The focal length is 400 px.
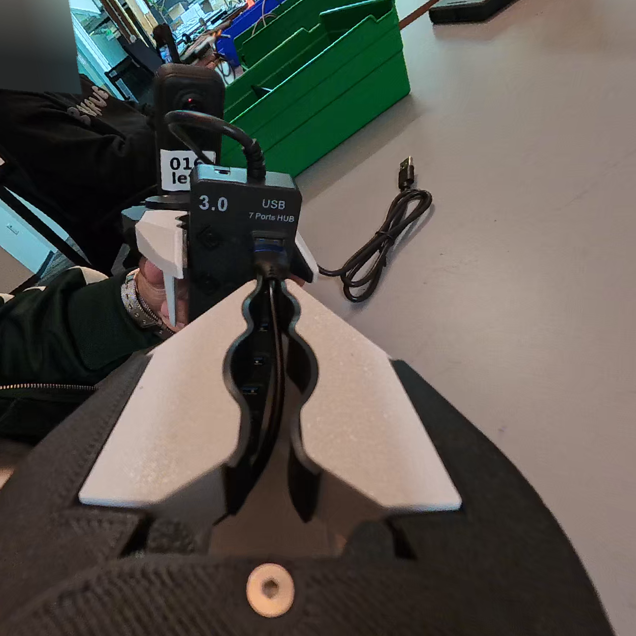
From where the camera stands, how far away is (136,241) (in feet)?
0.670

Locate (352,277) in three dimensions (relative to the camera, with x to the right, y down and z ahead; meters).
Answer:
(0.025, -0.033, 0.324)

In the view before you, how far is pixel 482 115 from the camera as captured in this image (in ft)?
1.304

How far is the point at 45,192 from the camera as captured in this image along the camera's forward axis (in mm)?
944

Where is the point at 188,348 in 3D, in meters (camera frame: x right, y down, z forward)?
(-0.032, 0.007, 0.094)

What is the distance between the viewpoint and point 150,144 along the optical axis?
0.982 m

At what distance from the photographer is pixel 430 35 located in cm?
61.0

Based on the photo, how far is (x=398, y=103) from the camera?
0.507 m

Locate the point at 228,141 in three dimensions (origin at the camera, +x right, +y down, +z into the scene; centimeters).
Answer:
(-10.4, -20.1, 43.9)

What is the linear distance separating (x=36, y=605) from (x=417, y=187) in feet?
1.237

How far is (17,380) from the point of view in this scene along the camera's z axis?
0.344 meters

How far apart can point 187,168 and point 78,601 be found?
279mm

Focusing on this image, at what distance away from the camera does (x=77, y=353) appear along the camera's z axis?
0.363m

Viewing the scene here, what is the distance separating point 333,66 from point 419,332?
346 millimetres

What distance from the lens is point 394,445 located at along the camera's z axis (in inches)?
2.98
